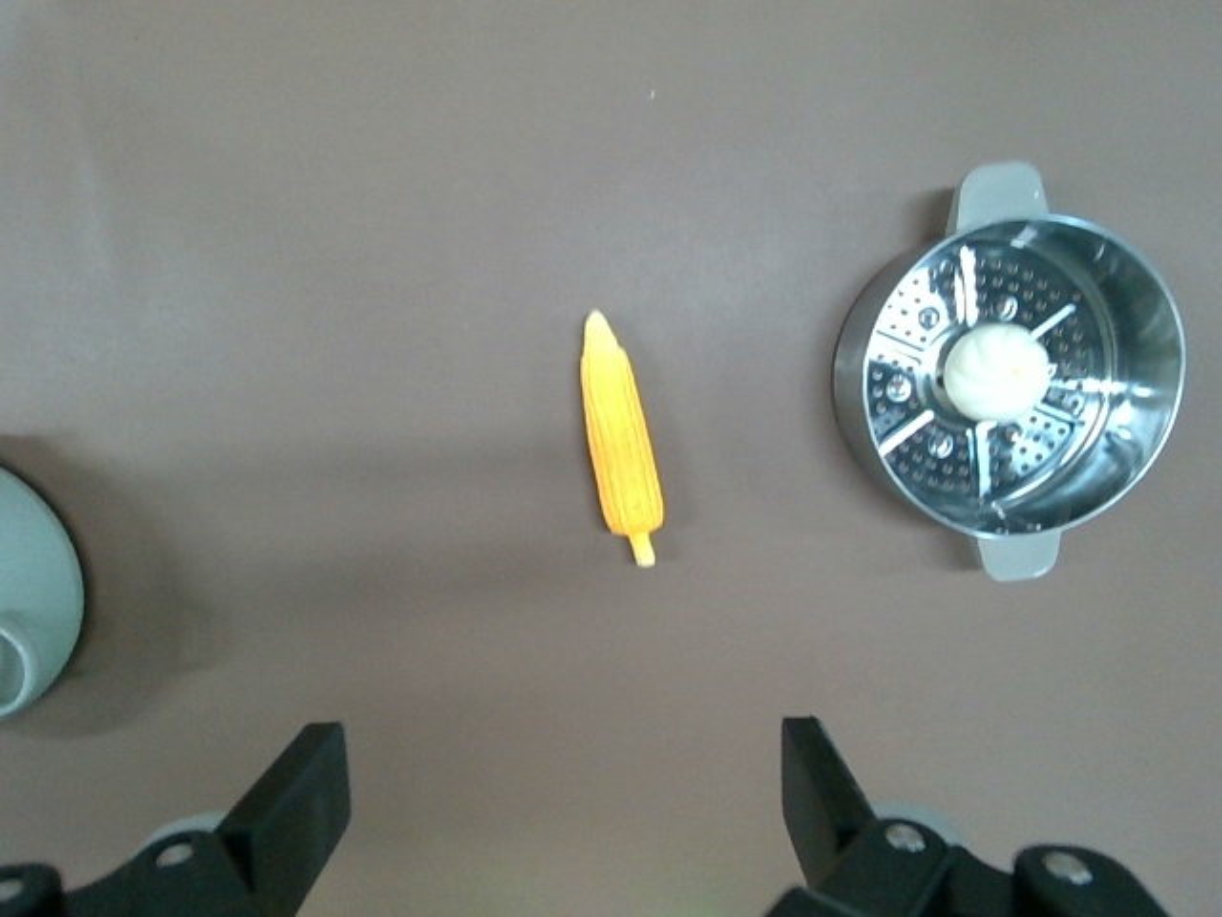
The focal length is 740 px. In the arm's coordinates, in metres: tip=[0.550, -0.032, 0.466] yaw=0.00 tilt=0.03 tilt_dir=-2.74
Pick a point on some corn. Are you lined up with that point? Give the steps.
Corn: at (621, 453)
Going straight down, the gripper lands at: (609, 469)
Error right in the picture ≈ 0.010 m
Error up in the picture ≈ 0.012 m
Picture right, in the arm's axes = (cos(yaw), sin(yaw)) = (cos(0.00), sin(0.00)) = (1.000, 0.000)
Picture up, in the arm's axes = (-sin(yaw), cos(yaw)) = (0.000, 1.000)
Move = error right × picture right + error up × picture up = 0.010 × (1.000, 0.000) + 0.012 × (0.000, 1.000) = (0.010, 0.012) m
Target = tip + move = (0.550, -0.032) + (0.010, 0.012) = (0.560, -0.020) m
Length of the move = √(0.010² + 0.012²) = 0.016 m
Lined up (within 0.02 m)? 0.016 < 0.02, so yes
